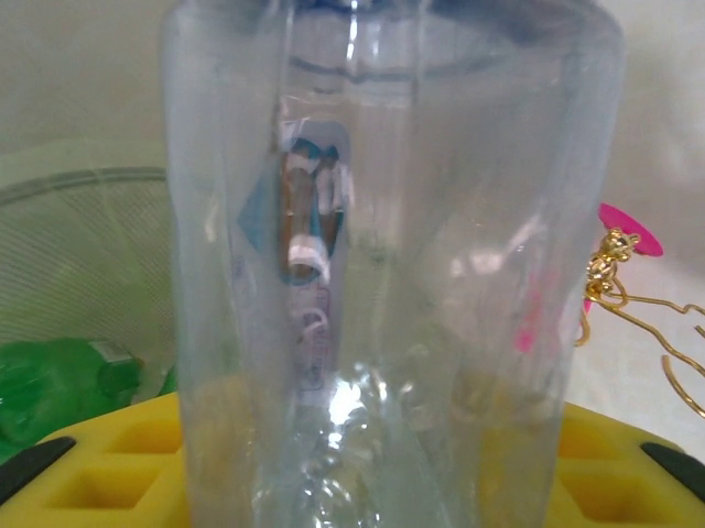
[request] Depth to the spot at pixel column 575, row 421, please. Answer in cm.
[reply] 7.1 cm
[request] From the camera, how far is the spot at pixel column 297, row 228 in cm?
[reply] 16.4 cm
[request] Could you estimate how far the spot at pixel column 635, row 351 is from the camera in cm?
[reply] 53.5 cm
[request] Distance of the spot at pixel column 573, row 414 from camera < 20 cm?
[reply] yes
[request] Give me the range from the camera to the spot at pixel column 651, row 418. Answer in cm.
[reply] 53.6 cm
[request] Out of the spot at pixel column 156, row 300 and the spot at pixel column 691, row 255, which is closer in?
[reply] the spot at pixel column 156, row 300
[request] Please give distance of the spot at pixel column 297, row 228 from the spot at pixel column 575, row 421. Answer in cm.
[reply] 11.6 cm
